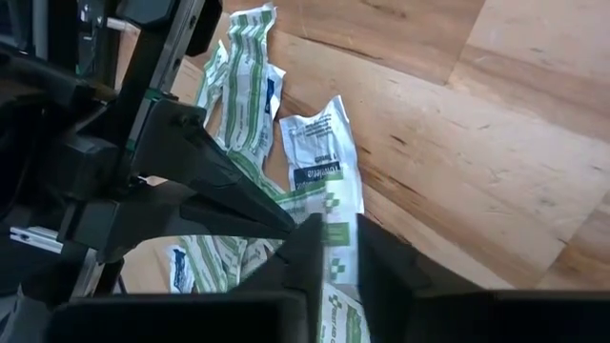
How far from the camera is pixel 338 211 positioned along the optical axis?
4.68 inches

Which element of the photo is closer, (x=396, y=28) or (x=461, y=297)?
(x=461, y=297)

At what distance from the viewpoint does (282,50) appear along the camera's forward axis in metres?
0.145

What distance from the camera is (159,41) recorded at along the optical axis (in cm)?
12.3

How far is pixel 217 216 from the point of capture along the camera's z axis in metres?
0.146

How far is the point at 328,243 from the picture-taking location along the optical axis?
121 millimetres

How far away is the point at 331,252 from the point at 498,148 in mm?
68

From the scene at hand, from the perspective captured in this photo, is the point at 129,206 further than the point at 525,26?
Yes

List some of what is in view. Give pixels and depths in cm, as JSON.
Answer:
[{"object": "green-striped strip", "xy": [335, 233], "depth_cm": 11.8}]

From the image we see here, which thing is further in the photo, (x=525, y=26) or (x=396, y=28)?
(x=396, y=28)

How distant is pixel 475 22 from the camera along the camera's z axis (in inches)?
3.41

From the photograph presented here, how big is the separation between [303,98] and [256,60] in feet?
0.135

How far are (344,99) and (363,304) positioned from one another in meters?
0.073

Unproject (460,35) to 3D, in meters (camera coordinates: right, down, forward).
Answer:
(0.044, -0.040, 0.089)

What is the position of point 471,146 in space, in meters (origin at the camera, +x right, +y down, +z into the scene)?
(0.046, -0.007, 0.088)

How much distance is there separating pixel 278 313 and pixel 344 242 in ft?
0.270

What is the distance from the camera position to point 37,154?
0.373 ft

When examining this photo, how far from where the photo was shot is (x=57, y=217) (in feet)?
0.404
